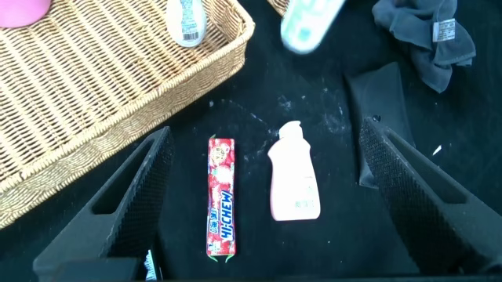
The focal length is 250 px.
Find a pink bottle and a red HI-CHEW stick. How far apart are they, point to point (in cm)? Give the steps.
Pink bottle: pixel (295, 204), depth ≈ 27.1 cm
Red HI-CHEW stick: pixel (220, 238), depth ≈ 26.1 cm
Gap across the image ≈ 8.5 cm
Depth gap = 27.1 - 26.1 = 1.0 cm
Total distance = √(gap across the image² + depth gap²) = √(8.5² + 1.0²) = 8.6 cm
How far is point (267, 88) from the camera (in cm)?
34.4
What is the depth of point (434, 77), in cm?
37.3
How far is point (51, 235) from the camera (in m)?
0.254
